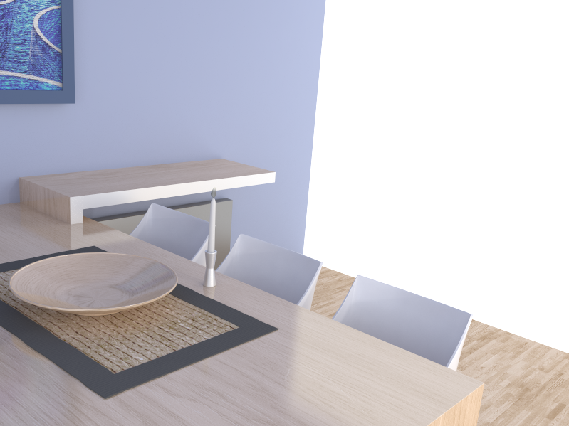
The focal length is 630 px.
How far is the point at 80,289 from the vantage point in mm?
2027

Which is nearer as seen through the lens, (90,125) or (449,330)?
(449,330)

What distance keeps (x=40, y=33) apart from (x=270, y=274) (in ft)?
5.02

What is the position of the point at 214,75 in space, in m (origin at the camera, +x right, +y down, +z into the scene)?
(-0.41, -0.82, 3.79)

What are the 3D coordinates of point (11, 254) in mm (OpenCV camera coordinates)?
(-1005, 155, 2337)

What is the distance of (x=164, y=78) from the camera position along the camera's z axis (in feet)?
11.6

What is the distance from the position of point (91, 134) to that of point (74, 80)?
31 cm

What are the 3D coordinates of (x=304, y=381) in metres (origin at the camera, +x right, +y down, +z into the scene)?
(0.05, 0.43, 1.59)

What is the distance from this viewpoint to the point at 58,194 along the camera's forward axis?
2.81 m

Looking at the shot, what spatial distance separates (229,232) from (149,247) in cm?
153

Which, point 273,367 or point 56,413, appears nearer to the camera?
point 56,413

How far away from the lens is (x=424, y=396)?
1564 millimetres

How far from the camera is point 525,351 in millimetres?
3523

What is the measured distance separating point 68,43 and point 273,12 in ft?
4.83

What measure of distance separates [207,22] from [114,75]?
687mm

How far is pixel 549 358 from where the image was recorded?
3.47 metres

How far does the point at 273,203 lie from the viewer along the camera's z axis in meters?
4.44

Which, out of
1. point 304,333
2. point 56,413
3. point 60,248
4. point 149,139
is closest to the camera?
point 56,413

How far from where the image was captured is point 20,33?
2826 millimetres

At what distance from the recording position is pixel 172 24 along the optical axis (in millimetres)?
3487

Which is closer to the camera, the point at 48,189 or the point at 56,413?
the point at 56,413

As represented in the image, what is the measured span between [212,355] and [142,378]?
0.21 metres

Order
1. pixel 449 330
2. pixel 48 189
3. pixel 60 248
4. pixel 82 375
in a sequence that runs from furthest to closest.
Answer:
pixel 48 189
pixel 60 248
pixel 449 330
pixel 82 375
